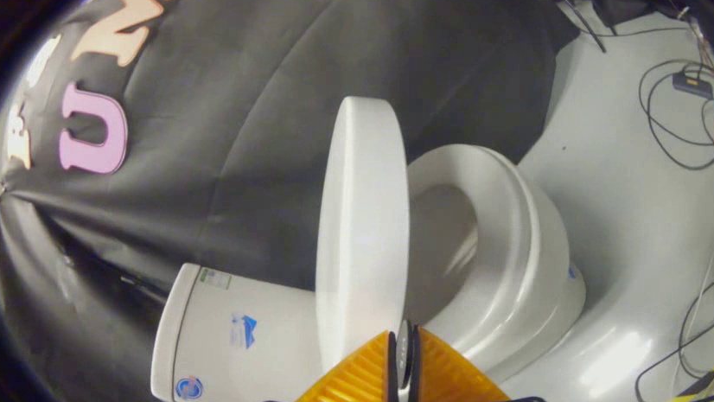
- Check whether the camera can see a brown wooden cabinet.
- nope
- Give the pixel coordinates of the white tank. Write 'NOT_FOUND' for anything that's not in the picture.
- column 232, row 337
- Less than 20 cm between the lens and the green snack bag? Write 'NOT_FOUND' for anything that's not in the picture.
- NOT_FOUND
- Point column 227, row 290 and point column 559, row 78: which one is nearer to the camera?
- point column 227, row 290
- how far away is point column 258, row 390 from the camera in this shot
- roughly 33.7 cm
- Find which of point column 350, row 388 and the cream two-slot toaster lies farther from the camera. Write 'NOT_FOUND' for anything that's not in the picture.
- NOT_FOUND
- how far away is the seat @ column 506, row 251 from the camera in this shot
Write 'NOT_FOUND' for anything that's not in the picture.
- roughly 23.0 cm
